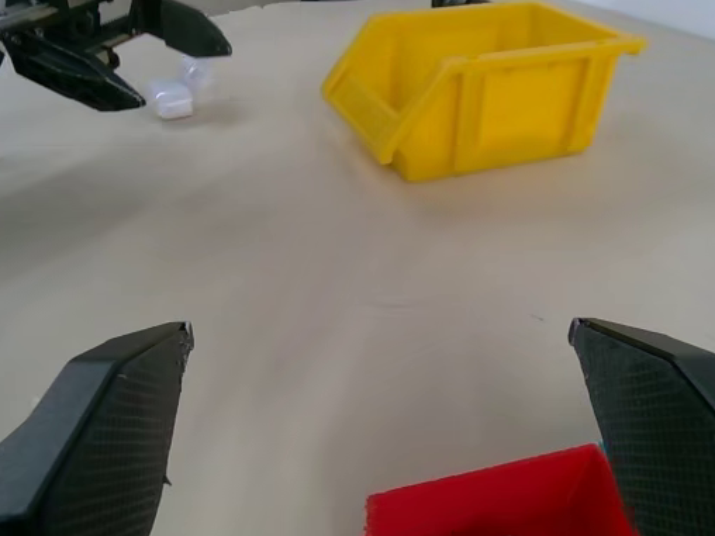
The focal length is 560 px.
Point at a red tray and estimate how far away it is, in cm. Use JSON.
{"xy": [556, 501], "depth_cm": 17.9}
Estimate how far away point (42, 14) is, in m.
0.291
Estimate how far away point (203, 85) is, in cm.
43.6
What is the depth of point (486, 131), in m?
0.355
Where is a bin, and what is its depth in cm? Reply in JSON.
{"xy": [459, 89], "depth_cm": 32.6}
